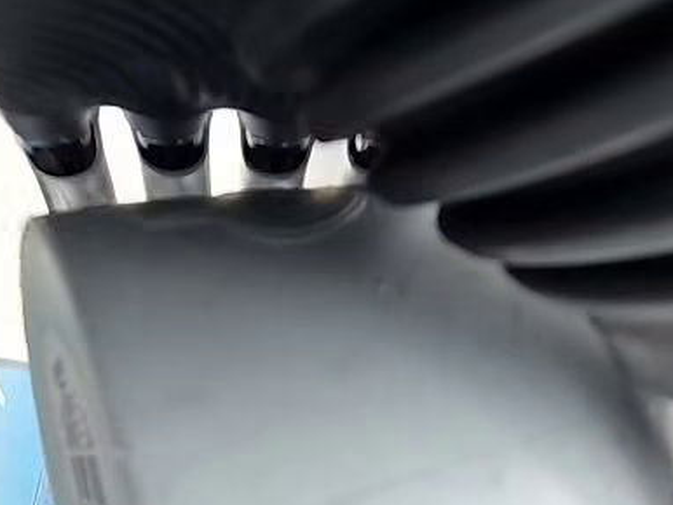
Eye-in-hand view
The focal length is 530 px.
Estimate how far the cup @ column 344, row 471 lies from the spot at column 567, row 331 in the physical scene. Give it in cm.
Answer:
4.0
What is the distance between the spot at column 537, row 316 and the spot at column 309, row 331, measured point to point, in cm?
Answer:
3.5
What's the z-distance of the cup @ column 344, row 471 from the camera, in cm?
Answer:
6.7
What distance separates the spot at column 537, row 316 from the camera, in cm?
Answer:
8.2
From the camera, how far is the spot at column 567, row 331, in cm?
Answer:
8.2
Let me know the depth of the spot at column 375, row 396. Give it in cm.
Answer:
7.0
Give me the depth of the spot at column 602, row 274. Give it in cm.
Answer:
6.8
